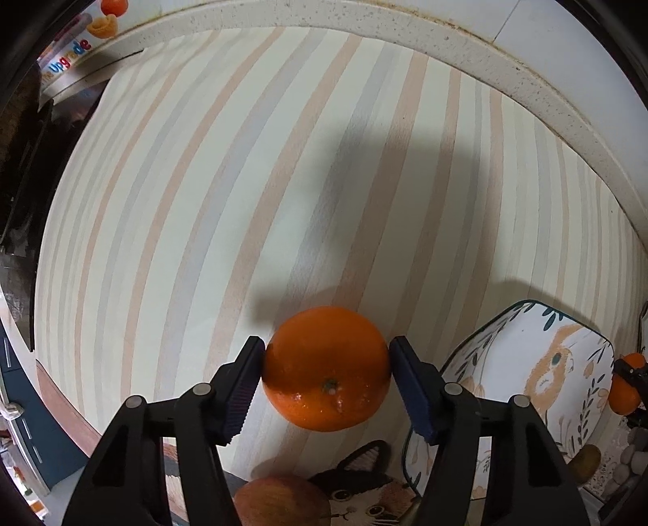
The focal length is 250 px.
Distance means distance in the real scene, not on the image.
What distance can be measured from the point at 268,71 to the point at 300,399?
0.827 ft

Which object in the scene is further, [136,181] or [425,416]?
[136,181]

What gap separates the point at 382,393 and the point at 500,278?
0.437 feet

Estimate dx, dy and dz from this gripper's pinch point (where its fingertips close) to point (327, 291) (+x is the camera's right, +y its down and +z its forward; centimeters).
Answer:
(0.2, -2.4, 2.7)

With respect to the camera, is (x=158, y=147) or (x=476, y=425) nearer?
(x=476, y=425)

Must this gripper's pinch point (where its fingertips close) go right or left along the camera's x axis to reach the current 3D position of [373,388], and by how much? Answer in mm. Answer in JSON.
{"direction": "right", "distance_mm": 21}

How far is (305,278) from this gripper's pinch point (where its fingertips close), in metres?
0.044

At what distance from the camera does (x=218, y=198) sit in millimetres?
159

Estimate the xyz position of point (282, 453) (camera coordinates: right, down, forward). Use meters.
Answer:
(-0.032, 0.135, 0.150)

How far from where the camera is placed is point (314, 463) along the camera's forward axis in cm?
15.0

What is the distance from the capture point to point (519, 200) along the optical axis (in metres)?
0.163

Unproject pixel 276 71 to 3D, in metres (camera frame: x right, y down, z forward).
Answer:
(-0.045, -0.184, 0.166)

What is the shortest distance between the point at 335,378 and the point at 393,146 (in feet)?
0.527

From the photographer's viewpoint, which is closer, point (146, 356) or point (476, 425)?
point (476, 425)

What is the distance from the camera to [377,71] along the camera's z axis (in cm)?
16.7

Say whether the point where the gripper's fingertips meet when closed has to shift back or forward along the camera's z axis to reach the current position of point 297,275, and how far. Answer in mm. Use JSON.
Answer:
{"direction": "forward", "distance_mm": 27}

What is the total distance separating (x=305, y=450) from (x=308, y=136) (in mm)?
232

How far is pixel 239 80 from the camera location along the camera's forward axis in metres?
0.165

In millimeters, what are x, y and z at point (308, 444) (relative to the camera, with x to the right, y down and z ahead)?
(-13, 125, 151)

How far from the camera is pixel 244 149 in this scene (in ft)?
0.530

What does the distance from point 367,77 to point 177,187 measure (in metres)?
0.186

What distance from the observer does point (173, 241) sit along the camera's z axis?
0.517ft

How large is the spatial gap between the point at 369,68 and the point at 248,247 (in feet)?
0.636

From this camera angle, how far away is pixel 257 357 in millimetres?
102

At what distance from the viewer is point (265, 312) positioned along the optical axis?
0.512 ft
